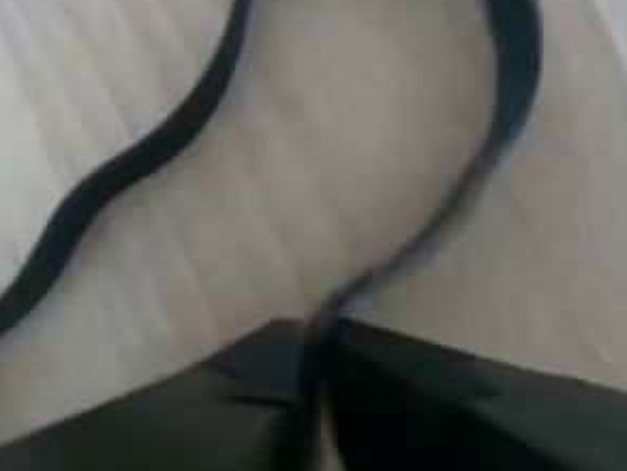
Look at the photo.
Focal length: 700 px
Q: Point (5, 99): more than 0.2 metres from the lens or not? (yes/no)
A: No
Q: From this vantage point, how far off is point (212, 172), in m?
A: 0.096
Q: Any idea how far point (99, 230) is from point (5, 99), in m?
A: 0.023
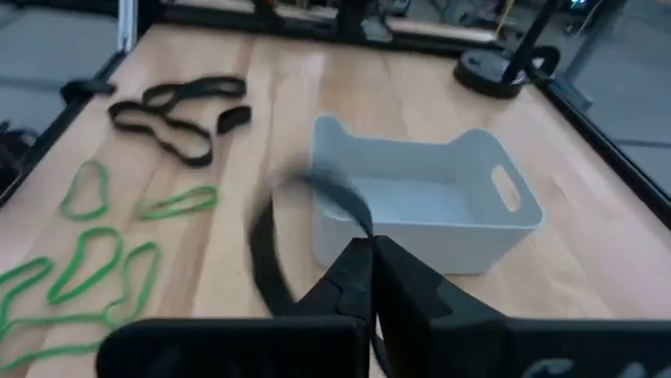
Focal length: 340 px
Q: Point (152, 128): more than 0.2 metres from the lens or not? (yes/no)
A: Yes
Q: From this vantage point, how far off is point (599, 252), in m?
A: 0.376
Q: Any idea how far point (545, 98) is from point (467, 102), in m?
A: 0.179
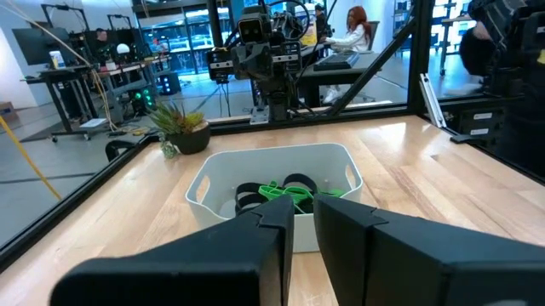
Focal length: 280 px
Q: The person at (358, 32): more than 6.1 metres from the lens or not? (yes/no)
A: No
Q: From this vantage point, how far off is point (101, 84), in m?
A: 3.845
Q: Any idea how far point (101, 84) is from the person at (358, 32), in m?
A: 3.533
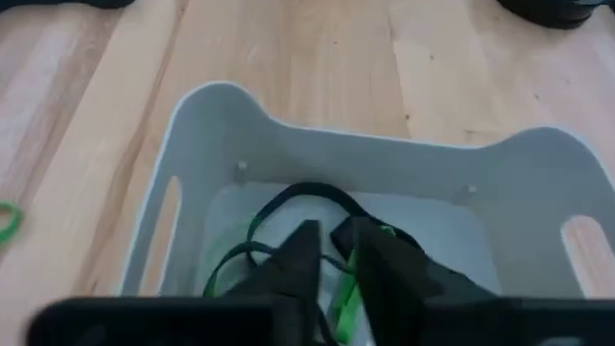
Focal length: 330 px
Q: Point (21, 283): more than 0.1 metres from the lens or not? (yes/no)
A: Yes
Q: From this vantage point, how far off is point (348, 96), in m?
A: 0.264
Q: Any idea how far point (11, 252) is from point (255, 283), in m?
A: 0.178
